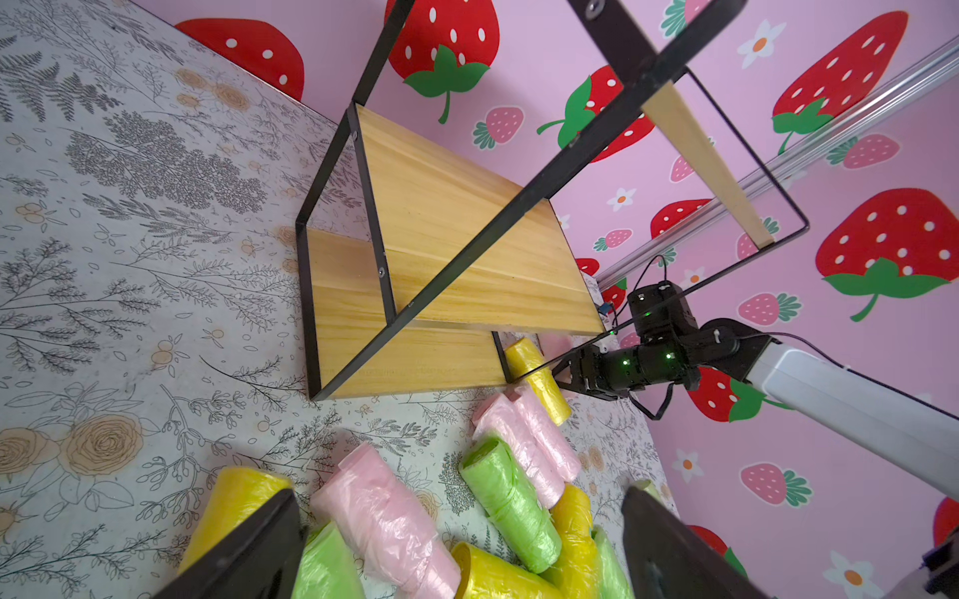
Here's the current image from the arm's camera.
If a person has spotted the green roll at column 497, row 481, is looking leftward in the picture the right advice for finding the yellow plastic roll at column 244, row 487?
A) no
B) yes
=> B) yes
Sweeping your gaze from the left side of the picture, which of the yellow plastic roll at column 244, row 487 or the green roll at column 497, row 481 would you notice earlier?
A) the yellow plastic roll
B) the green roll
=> A) the yellow plastic roll
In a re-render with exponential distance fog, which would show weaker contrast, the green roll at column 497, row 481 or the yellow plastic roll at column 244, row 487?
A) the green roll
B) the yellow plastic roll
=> A) the green roll
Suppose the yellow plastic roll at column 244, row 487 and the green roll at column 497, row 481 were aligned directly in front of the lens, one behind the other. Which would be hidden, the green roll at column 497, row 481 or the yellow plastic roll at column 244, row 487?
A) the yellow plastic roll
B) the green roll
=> B) the green roll
